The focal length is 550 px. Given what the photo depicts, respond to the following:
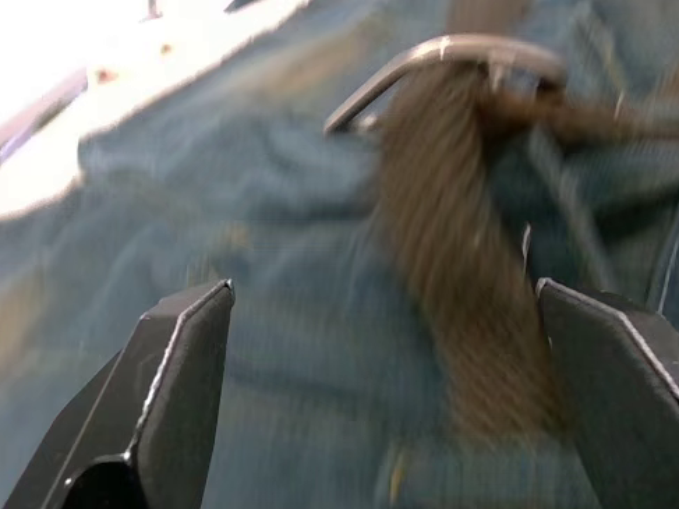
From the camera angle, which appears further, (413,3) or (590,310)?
(413,3)

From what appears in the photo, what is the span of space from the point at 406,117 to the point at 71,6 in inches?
32.25

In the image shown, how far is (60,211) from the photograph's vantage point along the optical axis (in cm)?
33.9

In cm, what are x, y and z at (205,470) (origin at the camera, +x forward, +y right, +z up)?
(7.6, -1.9, -3.0)

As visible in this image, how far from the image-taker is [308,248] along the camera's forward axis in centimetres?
20.2

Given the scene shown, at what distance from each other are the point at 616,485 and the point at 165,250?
0.22m

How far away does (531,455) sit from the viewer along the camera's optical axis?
0.305 feet

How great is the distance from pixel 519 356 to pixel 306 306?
0.09 metres

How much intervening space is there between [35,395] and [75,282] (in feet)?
0.22

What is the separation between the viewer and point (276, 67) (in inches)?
15.83

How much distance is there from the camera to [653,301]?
0.13 m

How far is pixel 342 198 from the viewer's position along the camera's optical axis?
222 millimetres

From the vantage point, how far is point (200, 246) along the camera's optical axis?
240 millimetres

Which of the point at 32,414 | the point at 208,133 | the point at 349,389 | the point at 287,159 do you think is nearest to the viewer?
the point at 349,389

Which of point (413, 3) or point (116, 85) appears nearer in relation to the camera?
point (413, 3)

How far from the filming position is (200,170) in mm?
305

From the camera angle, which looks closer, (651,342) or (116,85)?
(651,342)

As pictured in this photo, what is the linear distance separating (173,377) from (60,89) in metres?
0.81

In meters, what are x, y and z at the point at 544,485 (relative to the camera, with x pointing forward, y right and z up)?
(0.092, 0.035, -0.039)

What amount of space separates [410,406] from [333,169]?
134 millimetres

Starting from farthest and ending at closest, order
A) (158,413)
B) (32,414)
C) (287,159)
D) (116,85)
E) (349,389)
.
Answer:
(116,85) > (287,159) > (32,414) > (349,389) > (158,413)

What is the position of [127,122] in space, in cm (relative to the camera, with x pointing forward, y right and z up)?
(44.5, -17.1, 10.7)

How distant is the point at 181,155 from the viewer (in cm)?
33.5
